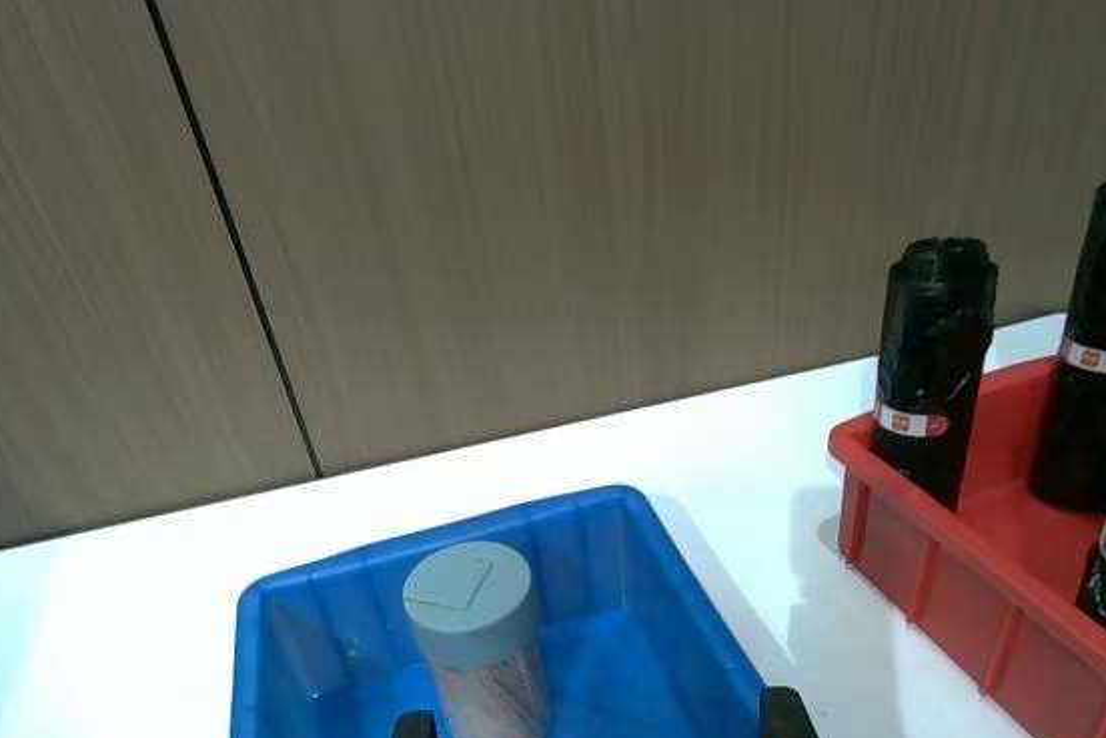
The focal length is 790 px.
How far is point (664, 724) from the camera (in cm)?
32.9
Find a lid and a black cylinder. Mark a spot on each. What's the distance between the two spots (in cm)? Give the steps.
Lid: at (467, 596), depth ≈ 28.7 cm
Black cylinder: at (938, 307), depth ≈ 30.7 cm
Offset across the image ≈ 21.2 cm
Depth offset = 30.7 - 28.7 = 2.0 cm
Total distance = √(offset across the image² + depth offset²) = √(21.2² + 2.0²) = 21.3 cm
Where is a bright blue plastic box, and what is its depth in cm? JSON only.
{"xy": [654, 686], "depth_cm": 34.7}
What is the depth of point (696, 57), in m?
0.440
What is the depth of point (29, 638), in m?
0.421
